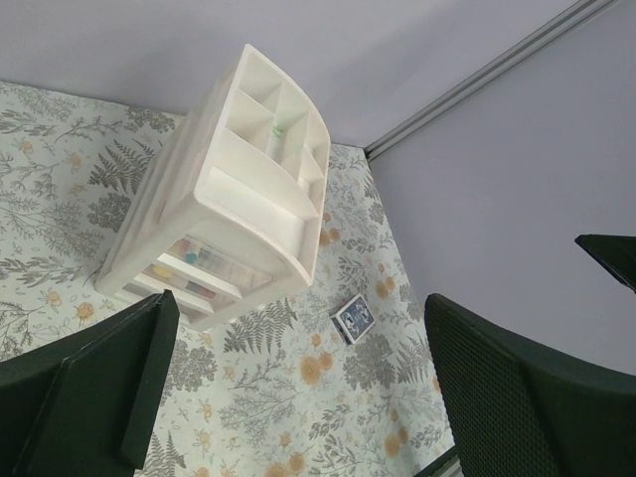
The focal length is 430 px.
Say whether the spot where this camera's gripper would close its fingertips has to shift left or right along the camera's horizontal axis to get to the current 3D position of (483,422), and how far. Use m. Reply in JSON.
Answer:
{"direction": "right", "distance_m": 0.046}

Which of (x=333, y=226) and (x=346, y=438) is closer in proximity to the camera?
(x=346, y=438)

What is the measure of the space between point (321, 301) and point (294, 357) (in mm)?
127

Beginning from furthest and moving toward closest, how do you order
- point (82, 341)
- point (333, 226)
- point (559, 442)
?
point (333, 226)
point (82, 341)
point (559, 442)

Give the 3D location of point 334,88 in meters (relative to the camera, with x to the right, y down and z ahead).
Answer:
(0.031, -0.282, 0.811)

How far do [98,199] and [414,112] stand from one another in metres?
0.732

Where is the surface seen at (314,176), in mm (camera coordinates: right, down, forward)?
(-5, -78, 537)

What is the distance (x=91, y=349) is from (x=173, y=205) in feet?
1.022

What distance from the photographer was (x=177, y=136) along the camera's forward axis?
535 mm

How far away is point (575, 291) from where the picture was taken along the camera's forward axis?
0.840 meters

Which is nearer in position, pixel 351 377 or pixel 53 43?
pixel 53 43

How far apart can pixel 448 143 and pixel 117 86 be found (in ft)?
2.316

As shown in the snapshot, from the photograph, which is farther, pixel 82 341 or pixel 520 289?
pixel 520 289

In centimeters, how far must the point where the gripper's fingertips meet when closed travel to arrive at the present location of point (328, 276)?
67.6

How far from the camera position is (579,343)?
0.814 m

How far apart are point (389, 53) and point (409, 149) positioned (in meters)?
0.337

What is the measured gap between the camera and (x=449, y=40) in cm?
78.3

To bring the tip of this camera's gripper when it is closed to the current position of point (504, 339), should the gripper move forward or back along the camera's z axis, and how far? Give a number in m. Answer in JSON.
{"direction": "back", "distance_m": 0.050}

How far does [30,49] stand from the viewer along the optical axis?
0.513 m

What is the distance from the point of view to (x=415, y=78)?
0.869 metres

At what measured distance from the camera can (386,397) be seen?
802mm

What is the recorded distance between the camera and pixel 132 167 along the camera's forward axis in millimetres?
625

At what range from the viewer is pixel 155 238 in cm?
41.2

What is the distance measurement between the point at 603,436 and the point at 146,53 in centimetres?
65.2

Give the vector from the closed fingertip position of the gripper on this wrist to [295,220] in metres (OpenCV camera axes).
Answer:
(-0.020, -0.042, 0.365)

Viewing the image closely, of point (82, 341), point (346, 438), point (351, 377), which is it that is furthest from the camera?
point (351, 377)

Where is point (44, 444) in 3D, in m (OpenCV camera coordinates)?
(-0.047, 0.035, 0.071)
